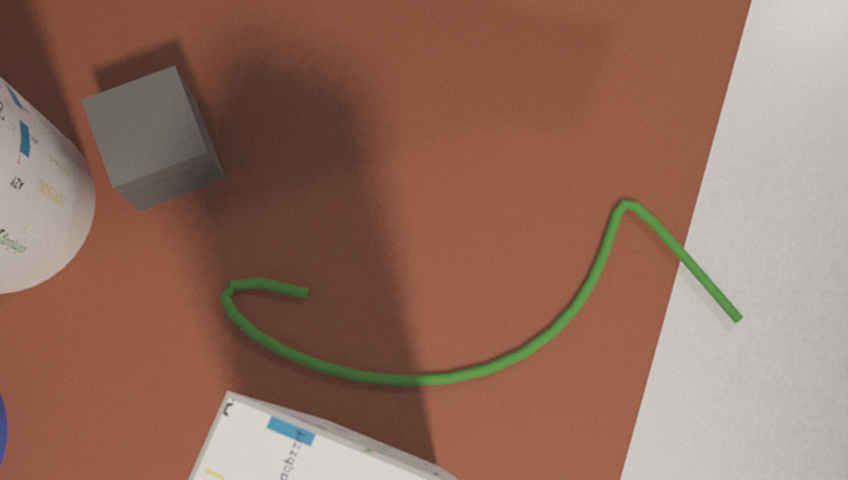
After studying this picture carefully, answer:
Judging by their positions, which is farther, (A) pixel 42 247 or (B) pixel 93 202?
(B) pixel 93 202

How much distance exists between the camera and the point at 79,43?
33.5 centimetres

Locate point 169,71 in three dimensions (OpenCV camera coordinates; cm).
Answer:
(-8.1, -5.4, 30.0)

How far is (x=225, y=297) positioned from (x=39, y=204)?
6.6 cm

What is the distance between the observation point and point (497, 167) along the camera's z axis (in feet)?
1.08

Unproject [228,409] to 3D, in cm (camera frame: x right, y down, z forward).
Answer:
(-2.7, 2.3, 13.1)

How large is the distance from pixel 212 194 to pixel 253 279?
3.4cm

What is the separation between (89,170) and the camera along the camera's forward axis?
32.4cm

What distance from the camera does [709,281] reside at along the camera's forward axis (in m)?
0.32

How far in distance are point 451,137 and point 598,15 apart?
0.07m

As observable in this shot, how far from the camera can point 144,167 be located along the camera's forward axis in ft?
0.96

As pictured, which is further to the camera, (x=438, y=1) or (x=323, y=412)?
(x=438, y=1)

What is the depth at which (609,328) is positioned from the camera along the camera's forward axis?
0.32m

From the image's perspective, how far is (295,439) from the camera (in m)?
0.13

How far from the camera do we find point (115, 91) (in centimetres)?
29.8

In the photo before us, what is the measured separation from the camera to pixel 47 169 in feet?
0.92

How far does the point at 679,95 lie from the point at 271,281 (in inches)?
6.20

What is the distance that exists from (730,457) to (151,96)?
221 millimetres

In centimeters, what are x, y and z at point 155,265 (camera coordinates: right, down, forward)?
(-9.1, 0.9, 31.8)

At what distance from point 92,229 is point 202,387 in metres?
0.07
